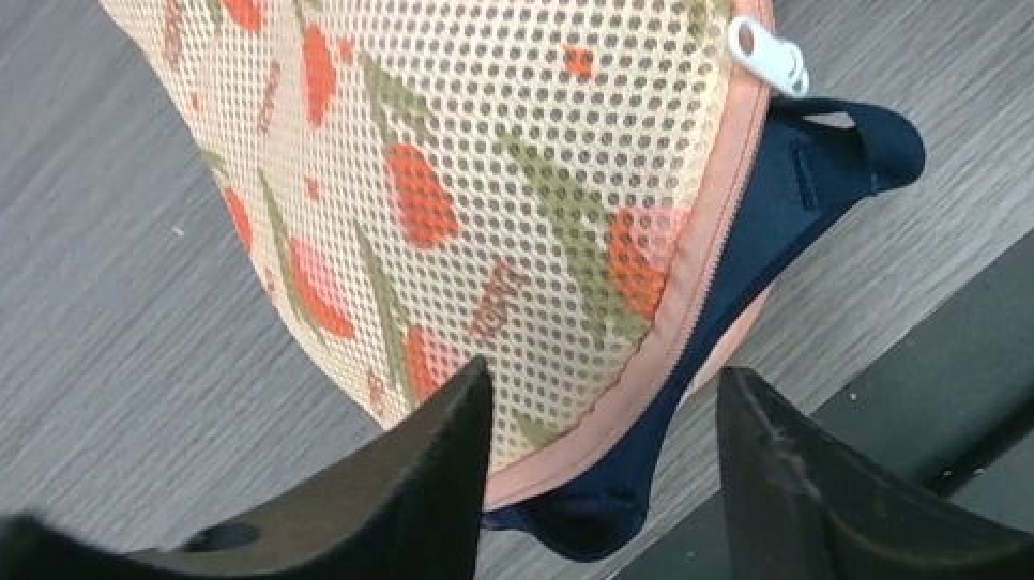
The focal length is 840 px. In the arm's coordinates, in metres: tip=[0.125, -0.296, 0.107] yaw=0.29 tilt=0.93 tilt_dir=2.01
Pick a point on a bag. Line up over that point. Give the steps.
Bag: pixel (465, 54)
Spot straight below the gripper: (618, 379)
Gap right in the picture ≈ -0.029 m
Gap up in the picture ≈ 0.062 m
Picture right, in the arm's axes = (cos(yaw), sin(yaw)) = (cos(0.29), sin(0.29)) = (0.958, 0.286)
Picture up, in the arm's axes = (-sin(yaw), cos(yaw)) = (-0.286, 0.958)
Move = gap right * picture right + gap up * picture up = -0.029 * (0.958, 0.286) + 0.062 * (-0.286, 0.958) = (-0.046, 0.051) m
Target = tip + move = (0.125, -0.296) + (-0.046, 0.051) = (0.079, -0.245) m
Length of the move = sqrt((-0.046)^2 + 0.051^2) = 0.069 m
Lined up already (within 0.02 m)? 0.069 >= 0.02, so no
